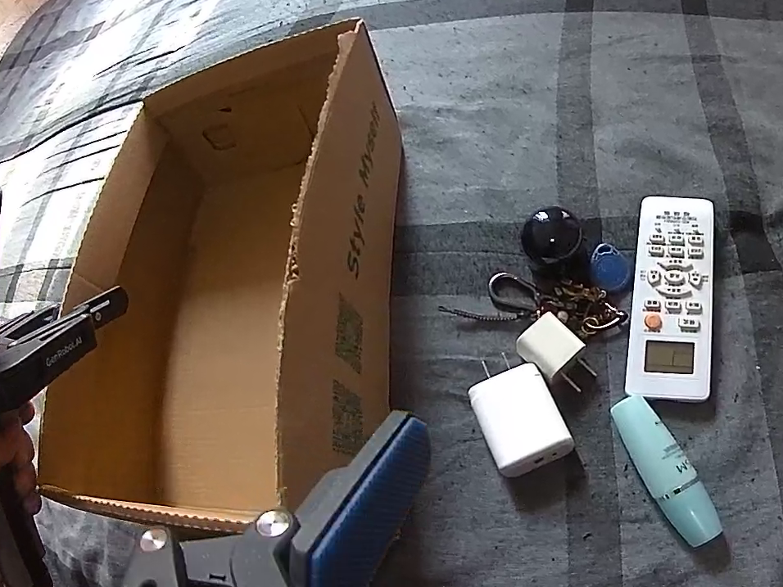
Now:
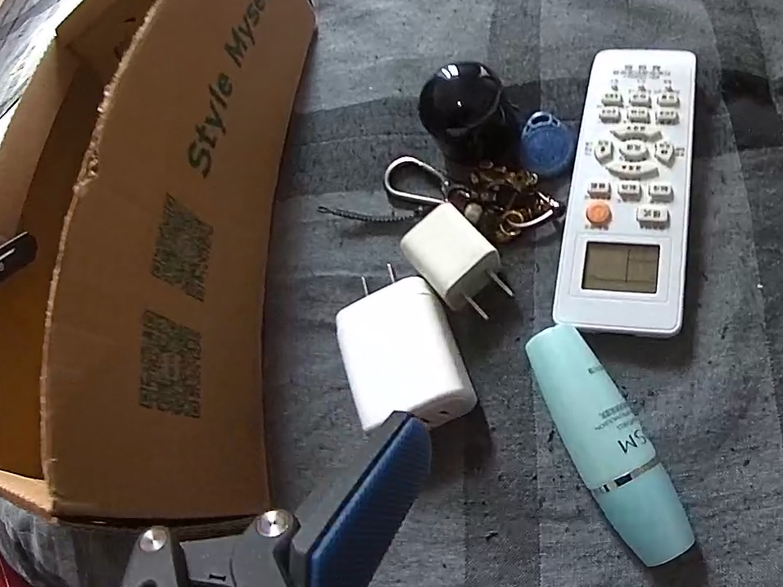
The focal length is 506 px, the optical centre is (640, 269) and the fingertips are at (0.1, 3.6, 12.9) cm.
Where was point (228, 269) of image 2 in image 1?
[371, 350]
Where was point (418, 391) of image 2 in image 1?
[541, 440]
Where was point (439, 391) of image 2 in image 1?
[553, 441]
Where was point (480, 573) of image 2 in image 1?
[579, 562]
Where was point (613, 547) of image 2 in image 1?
[669, 537]
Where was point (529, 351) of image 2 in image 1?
[613, 413]
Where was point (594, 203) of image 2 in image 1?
[649, 314]
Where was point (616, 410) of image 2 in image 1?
[673, 447]
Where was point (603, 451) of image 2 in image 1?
[665, 473]
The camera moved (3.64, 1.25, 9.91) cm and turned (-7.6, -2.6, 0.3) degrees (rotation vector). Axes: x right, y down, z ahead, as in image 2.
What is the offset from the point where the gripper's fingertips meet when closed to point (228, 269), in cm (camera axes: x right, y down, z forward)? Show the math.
In image 1: (371, 350)
Lens distortion: too large to triangulate
Depth: about 15.5 cm
Right of the camera: about -16.8 cm
Down from the camera: about 0.0 cm
Offset = (right, down, depth) - fingertips = (-16.8, 0.0, 15.5) - (0.1, 3.6, 12.9) = (-16.9, -3.6, 2.6) cm
Between the fingers? no
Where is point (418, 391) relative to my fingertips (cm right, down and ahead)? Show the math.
In image 1: (541, 440)
Lens distortion: too large to triangulate
Depth: about 15.5 cm
Right of the camera: about -7.4 cm
Down from the camera: about 4.1 cm
Offset = (right, down, depth) - fingertips = (-7.4, 4.1, 15.5) - (0.1, 3.6, 12.9) = (-7.5, 0.5, 2.6) cm
Between the fingers? no
